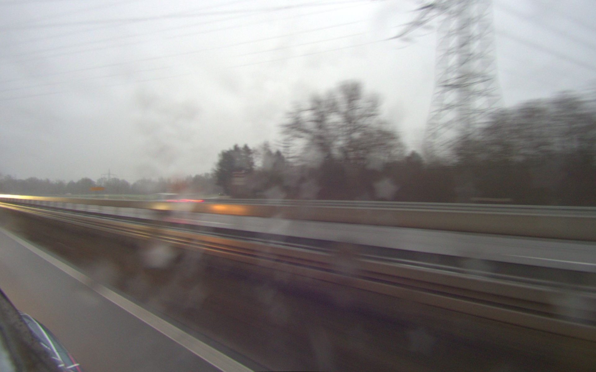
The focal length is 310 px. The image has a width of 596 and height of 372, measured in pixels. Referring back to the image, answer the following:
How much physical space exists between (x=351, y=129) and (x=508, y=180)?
79.2 feet

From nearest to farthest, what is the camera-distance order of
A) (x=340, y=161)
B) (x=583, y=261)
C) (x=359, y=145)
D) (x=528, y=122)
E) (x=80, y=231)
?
1. (x=583, y=261)
2. (x=80, y=231)
3. (x=528, y=122)
4. (x=359, y=145)
5. (x=340, y=161)

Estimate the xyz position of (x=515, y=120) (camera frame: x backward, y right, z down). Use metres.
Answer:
(-22.84, 16.38, -4.65)

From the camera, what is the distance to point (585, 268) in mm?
2653

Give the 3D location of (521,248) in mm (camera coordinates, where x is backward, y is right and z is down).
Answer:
(-2482, 1829, 499)

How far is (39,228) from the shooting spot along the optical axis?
11.8 metres

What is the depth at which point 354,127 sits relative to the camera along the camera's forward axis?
1583 inches

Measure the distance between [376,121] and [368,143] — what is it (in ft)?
26.7

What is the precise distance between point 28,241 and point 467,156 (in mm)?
27453

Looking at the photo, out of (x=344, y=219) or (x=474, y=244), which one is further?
(x=344, y=219)

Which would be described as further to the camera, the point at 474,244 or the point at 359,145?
the point at 359,145

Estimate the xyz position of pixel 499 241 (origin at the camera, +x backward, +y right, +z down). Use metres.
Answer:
(-2.57, 1.71, 0.46)

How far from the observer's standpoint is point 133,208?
7.27 metres

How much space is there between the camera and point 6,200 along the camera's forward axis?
72.6 ft

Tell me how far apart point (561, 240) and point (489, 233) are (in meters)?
0.46

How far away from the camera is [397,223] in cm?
310

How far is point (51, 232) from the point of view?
10811 millimetres

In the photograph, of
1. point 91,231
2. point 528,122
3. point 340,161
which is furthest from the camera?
point 340,161

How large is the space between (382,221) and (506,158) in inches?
987

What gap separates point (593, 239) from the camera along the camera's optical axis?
7.30ft

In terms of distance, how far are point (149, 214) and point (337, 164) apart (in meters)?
38.7

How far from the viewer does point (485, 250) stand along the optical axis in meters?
2.71

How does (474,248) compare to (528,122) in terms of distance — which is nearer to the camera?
(474,248)
